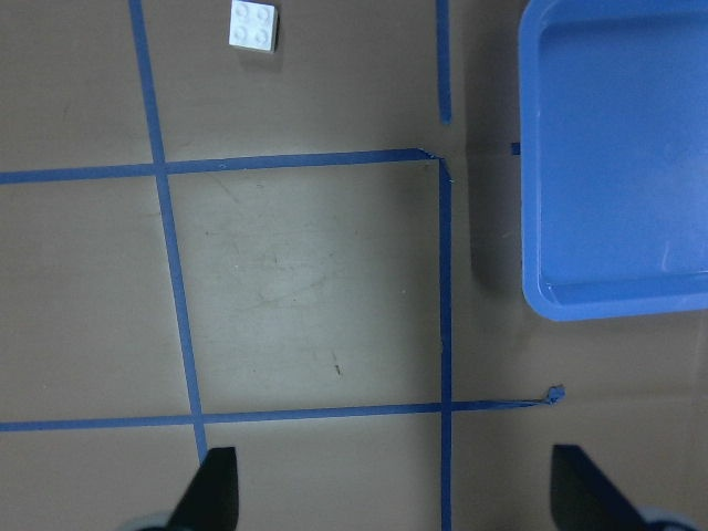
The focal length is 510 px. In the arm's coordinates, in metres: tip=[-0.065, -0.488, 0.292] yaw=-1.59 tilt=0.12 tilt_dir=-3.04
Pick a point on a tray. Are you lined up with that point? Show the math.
Tray: at (621, 166)
Going straight down, the gripper lands at: (367, 255)
Error right in the image ≈ 0.217 m
Error up in the image ≈ 0.072 m
Image right, in the arm's axes = (cos(yaw), sin(yaw)) = (cos(-1.59), sin(-1.59)) = (-0.019, -1.000)
Image up, in the arm's axes = (-sin(yaw), cos(yaw)) = (1.000, -0.019)
Move = error right × image right + error up × image up = 0.217 × (-0.019, -1.000) + 0.072 × (1.000, -0.019) = (0.068, -0.218) m
Goal = tip + move = (-0.065, -0.488) + (0.068, -0.218) = (0.003, -0.706) m
Distance to move = √(0.068² + (-0.218)²) = 0.228 m
Lined up (within 0.02 m)? 0.228 ≥ 0.02, so no
